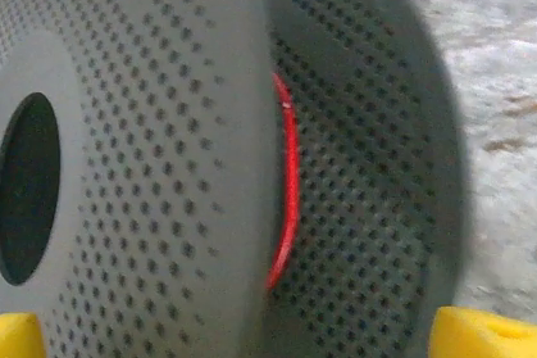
What's the distance between the gripper's fingertips and the spool near <142, 121>? I need it in mm. Tell me briefly.
Answer:
Around 44 mm, I'd say.
